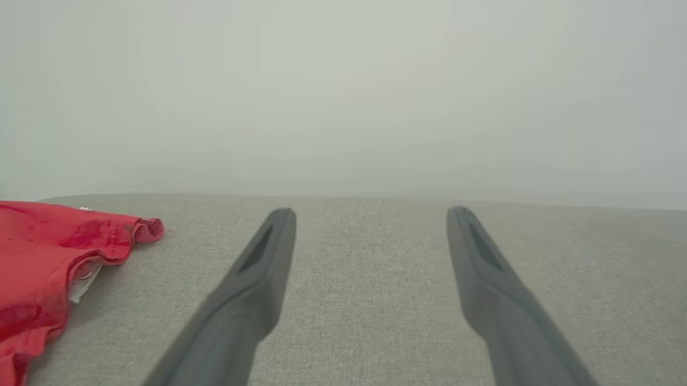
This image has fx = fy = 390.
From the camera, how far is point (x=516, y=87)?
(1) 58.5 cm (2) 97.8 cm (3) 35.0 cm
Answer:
(1) 58.5 cm
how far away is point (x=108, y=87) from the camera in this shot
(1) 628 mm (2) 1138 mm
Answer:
(1) 628 mm
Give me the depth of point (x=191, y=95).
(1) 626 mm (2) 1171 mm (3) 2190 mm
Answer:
(1) 626 mm
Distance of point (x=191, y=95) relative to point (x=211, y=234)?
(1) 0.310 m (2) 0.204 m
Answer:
(1) 0.310 m
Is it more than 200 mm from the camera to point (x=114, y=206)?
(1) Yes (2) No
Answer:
(1) Yes
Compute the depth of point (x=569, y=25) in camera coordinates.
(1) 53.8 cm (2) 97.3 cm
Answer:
(1) 53.8 cm
